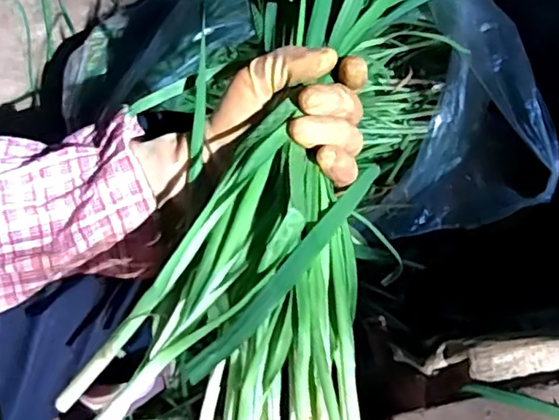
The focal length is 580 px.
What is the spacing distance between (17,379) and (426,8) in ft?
1.73

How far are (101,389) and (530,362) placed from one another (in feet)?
1.45

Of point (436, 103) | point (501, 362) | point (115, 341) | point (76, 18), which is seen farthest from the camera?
point (76, 18)

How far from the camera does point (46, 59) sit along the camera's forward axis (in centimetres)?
96.2

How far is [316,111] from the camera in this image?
0.34 metres

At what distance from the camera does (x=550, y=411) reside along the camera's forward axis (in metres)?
0.45

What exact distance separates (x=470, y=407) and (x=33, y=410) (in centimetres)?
31.0

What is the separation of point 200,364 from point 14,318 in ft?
0.63

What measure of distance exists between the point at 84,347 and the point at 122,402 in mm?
181

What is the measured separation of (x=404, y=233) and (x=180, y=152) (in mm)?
431

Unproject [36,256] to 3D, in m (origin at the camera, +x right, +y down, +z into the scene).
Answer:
(-0.138, 0.024, 0.338)

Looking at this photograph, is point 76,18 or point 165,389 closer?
point 165,389

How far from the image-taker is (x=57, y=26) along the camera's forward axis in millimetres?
973

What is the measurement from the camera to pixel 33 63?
3.166ft

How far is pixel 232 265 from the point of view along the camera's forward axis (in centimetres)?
30.0

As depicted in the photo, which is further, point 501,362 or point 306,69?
point 501,362

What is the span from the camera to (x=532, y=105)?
0.60 m

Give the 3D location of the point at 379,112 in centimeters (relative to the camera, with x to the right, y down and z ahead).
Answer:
(11.7, -11.7, 66.9)

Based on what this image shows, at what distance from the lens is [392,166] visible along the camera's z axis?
69.2 centimetres

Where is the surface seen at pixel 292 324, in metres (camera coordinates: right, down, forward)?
(0.006, 0.053, 0.296)

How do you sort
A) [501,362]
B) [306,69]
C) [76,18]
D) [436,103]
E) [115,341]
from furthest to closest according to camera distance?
[76,18]
[436,103]
[501,362]
[306,69]
[115,341]

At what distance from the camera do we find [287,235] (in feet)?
0.95

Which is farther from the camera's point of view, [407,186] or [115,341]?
[407,186]
